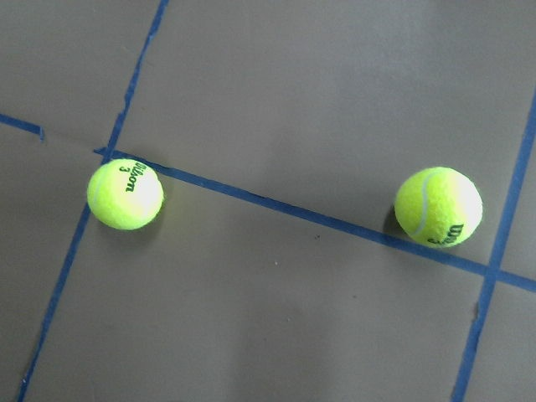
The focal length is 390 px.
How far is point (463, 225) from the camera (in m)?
0.306
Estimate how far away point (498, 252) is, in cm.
35.6
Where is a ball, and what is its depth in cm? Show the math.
Location: (438, 203)
Edges: (402, 229), (474, 186)
Span in the image = √((474 - 402)² + (229 - 186)²) = 84 px
Real span ≈ 6.6 cm
Distance from the camera = focal length · real span / span in the image = 390 · 6.6 / 84 = 30.6 cm
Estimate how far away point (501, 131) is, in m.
0.368
